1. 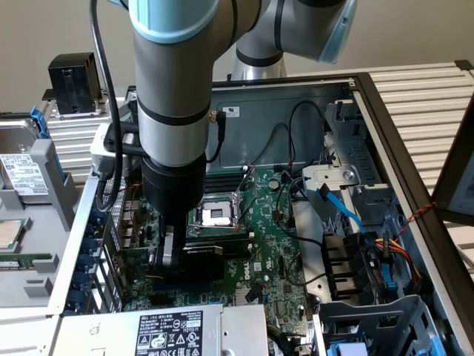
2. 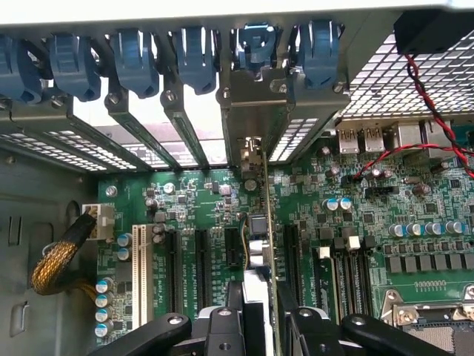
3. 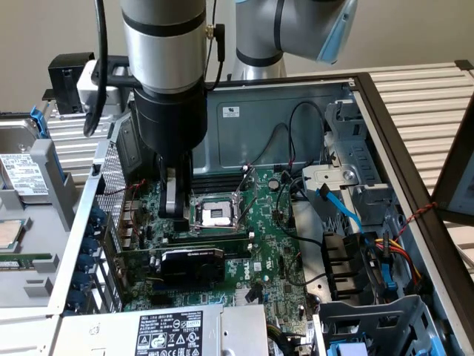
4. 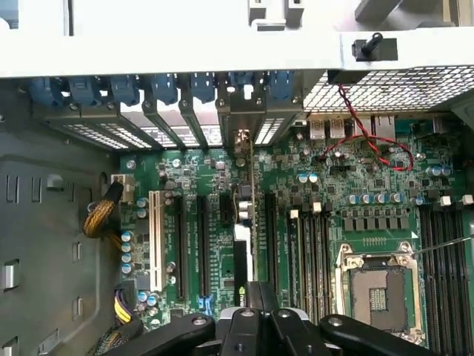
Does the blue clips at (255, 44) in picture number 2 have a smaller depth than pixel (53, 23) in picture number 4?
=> Yes.
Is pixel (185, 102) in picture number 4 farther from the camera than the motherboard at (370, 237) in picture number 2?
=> No.
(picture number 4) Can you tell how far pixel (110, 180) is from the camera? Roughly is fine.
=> 10 inches.
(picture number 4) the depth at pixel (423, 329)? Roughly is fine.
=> 10 inches.
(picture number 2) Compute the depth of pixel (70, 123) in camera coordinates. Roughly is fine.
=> 4 inches.
